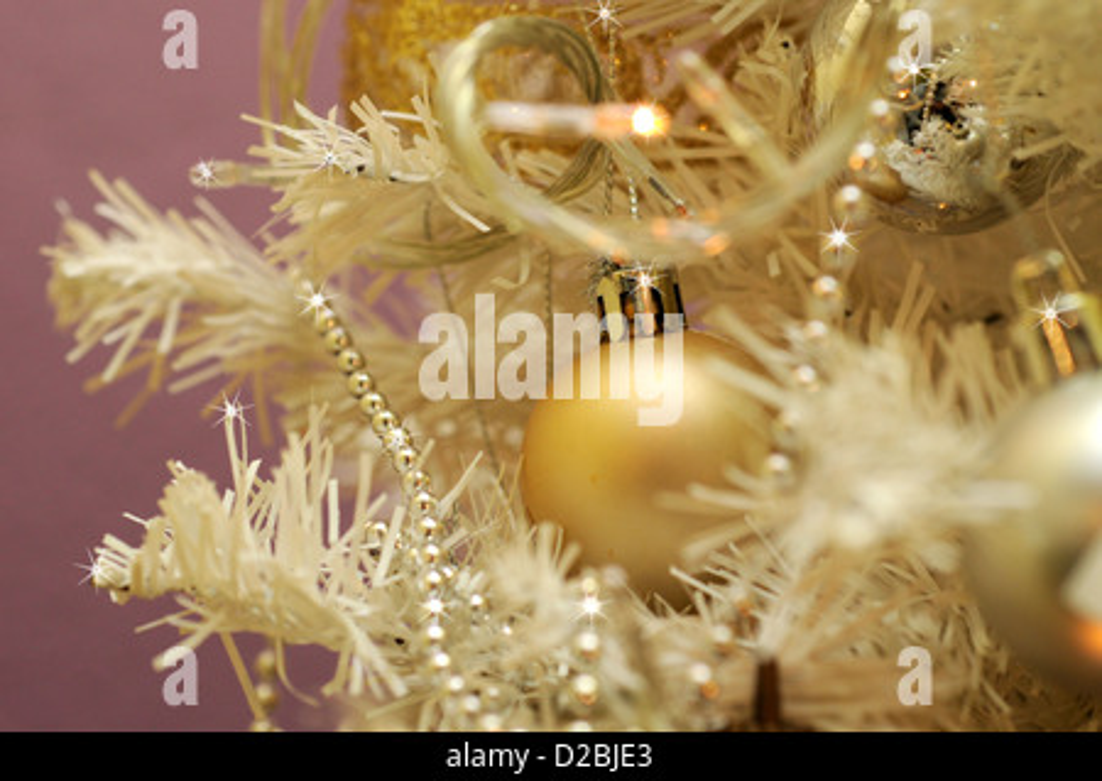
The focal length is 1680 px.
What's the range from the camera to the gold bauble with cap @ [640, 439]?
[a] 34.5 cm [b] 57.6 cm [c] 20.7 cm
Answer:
a
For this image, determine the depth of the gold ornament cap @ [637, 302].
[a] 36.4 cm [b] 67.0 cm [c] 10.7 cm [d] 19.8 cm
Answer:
a
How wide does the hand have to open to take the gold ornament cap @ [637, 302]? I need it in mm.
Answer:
18 mm.
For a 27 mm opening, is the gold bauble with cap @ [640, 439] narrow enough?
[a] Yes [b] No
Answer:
b
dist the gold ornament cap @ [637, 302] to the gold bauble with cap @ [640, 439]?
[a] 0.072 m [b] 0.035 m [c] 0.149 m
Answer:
b
